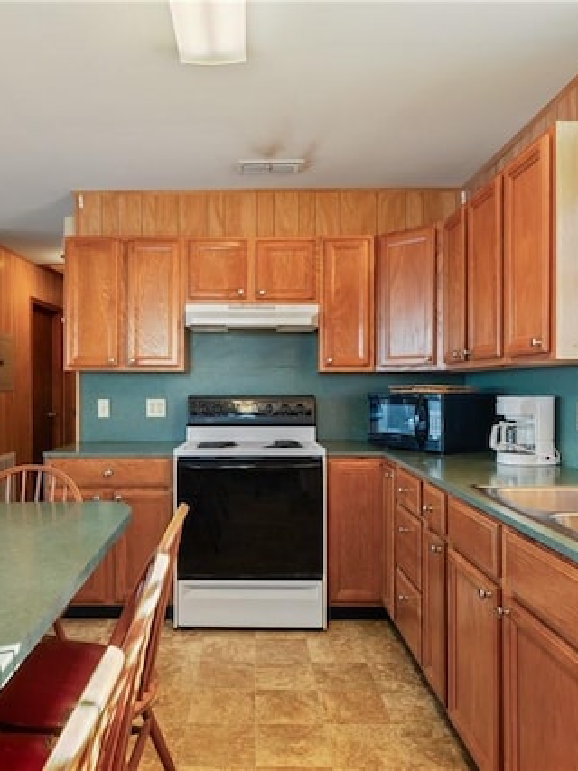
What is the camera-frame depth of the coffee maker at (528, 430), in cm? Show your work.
Edges: (490, 431), (555, 431)
Real size parallel to the image plane ≈ 27.4 cm
Size in pixels = 555 - 490 = 65 px
Focal length ≈ 570 px
Distance = focal length · real size / size in pixels = 570 · 27.4 / 65 = 240.3 cm
